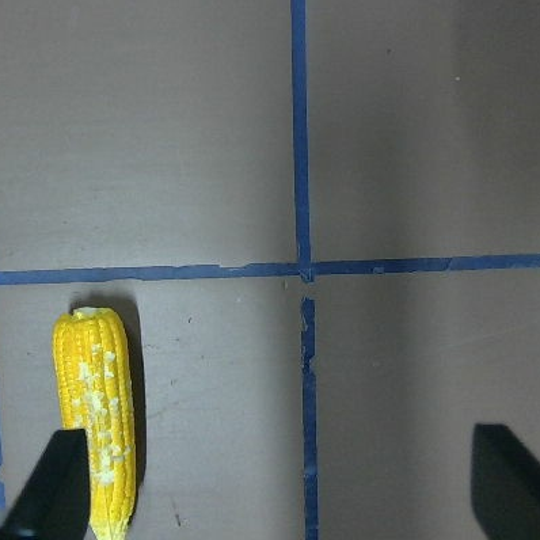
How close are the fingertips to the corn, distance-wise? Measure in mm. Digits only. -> 276
